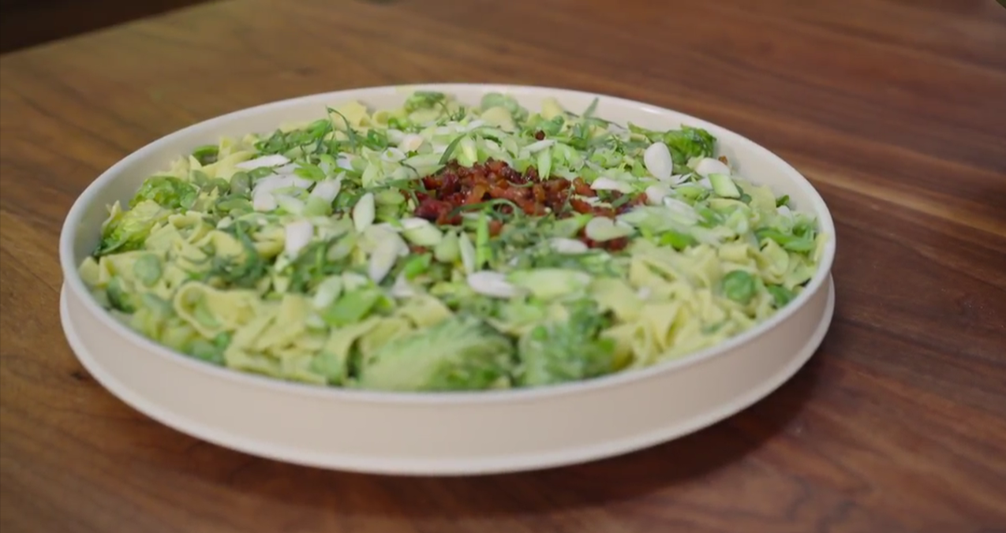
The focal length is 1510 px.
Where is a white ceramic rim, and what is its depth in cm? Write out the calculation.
Position in the image: (434, 397)
Edges: (59, 259), (832, 259)
Apparent size = 832 - 59 = 773 px
Actual size ≈ 30.4 cm
Depth = focal length × actual size / apparent size = 1510 × 30.4 / 773 = 59.4 cm
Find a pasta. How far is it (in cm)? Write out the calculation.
Position in the image: (452, 247)
Edges: (80, 267), (824, 243)
Apparent size = √((824 - 80)² + (267 - 243)²) = 744 px
Actual size ≈ 33.2 cm
Depth = focal length × actual size / apparent size = 1510 × 33.2 / 744 = 67.4 cm
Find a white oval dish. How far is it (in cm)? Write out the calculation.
Position in the image: (439, 415)
Edges: (65, 331), (814, 343)
Apparent size = √((814 - 65)² + (343 - 331)²) = 749 px
Actual size ≈ 29.0 cm
Depth = focal length × actual size / apparent size = 1510 × 29.0 / 749 = 58.5 cm
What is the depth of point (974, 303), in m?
0.738
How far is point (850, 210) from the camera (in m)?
0.835
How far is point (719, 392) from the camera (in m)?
0.600
